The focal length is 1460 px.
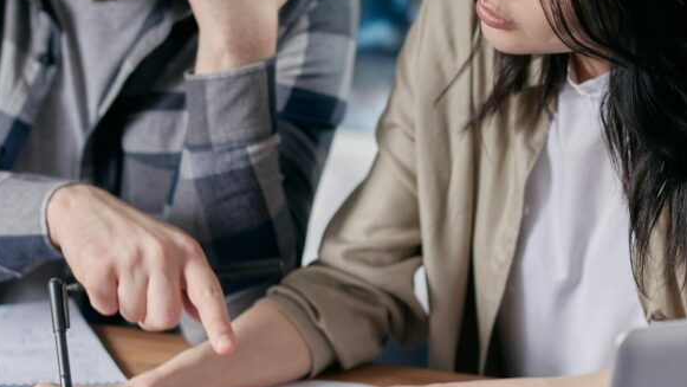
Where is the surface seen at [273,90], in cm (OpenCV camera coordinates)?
(-8, -11, 160)

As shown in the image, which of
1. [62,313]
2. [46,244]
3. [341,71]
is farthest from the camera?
[341,71]

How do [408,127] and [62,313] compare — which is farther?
[408,127]

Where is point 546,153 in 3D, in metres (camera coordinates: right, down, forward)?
(0.21, -0.04, 1.49)

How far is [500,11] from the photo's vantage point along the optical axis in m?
1.30

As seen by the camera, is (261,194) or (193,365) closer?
(193,365)

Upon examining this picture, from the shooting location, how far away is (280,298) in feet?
4.75

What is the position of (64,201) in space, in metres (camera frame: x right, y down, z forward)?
(-0.27, 0.01, 1.43)

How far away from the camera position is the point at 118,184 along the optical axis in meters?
1.73

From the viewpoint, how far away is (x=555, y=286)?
4.95 feet

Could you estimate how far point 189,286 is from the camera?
1314 mm

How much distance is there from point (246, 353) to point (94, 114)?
18.8 inches

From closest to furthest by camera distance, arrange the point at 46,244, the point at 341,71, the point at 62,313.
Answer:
1. the point at 62,313
2. the point at 46,244
3. the point at 341,71

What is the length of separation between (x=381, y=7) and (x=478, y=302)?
53.1 inches

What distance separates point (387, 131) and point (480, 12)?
25cm

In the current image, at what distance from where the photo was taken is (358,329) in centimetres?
144

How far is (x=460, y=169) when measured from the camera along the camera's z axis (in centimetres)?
148

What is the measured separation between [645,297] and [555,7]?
1.05 ft

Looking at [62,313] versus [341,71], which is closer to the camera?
[62,313]

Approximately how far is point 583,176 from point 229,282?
0.42 metres

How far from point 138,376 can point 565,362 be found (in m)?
0.47

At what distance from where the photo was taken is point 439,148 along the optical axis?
1.49 m

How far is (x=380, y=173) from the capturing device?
1.53 metres
